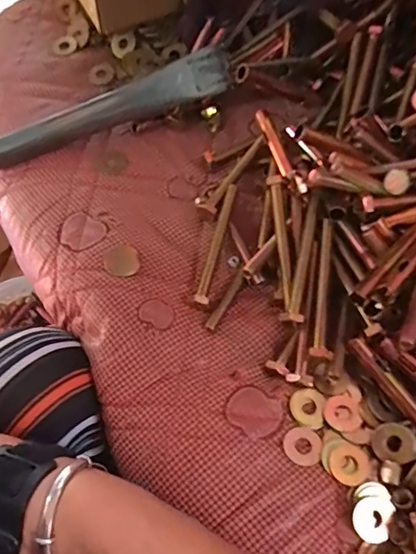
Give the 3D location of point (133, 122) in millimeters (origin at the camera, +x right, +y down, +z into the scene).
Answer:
(-63, -129, 414)

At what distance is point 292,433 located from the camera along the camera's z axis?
30.0 centimetres

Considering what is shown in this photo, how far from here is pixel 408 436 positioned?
11.52 inches

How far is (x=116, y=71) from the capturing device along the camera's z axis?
1.515 ft

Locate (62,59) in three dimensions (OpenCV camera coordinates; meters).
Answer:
(-0.138, -0.204, 0.466)

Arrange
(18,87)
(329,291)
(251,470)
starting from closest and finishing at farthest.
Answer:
(251,470) → (329,291) → (18,87)

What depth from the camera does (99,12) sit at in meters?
0.452

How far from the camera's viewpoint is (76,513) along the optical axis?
0.214m

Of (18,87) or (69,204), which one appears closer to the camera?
(69,204)

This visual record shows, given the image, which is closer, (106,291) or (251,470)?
(251,470)

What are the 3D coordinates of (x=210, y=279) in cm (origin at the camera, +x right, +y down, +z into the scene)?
(0.1, 0.3, 35.7)

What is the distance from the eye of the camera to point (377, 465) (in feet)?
0.957

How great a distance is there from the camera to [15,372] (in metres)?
0.307

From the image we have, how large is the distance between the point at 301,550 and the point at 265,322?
14.8 cm

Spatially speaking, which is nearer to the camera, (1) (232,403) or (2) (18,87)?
(1) (232,403)

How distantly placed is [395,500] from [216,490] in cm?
10.8

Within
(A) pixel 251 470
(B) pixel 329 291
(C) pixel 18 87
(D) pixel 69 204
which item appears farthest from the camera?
(C) pixel 18 87

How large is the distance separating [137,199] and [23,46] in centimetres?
22.0

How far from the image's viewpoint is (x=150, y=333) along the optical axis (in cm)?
32.8

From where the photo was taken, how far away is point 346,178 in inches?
13.03

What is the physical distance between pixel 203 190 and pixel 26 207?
0.148 meters

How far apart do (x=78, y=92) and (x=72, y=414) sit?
30.1 centimetres

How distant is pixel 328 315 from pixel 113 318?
14.6 cm
